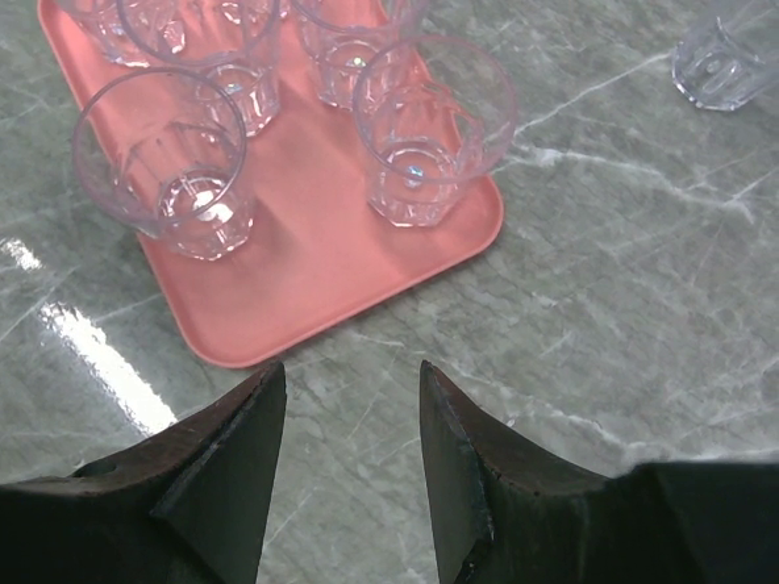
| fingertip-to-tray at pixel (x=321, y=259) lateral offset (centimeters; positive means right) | -2.6 |
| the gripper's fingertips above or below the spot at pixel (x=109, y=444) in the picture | above |
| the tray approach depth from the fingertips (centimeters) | 15.9 |
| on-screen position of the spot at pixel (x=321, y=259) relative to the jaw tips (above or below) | above |
